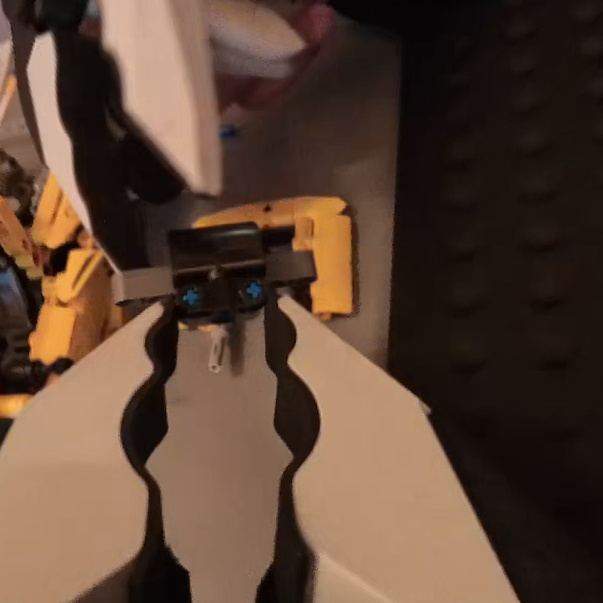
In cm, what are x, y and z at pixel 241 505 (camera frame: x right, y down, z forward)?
(-2.2, 7.1, 19.0)

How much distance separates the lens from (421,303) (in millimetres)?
204

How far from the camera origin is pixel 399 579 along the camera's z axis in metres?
0.07

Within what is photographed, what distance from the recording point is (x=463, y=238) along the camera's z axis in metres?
0.21

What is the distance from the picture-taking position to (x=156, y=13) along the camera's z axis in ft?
0.44

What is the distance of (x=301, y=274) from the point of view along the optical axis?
0.516 ft

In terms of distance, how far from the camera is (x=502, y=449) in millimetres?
166

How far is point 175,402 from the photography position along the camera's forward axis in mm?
217

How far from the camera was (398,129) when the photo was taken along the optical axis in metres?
0.27

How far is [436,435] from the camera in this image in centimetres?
9.2
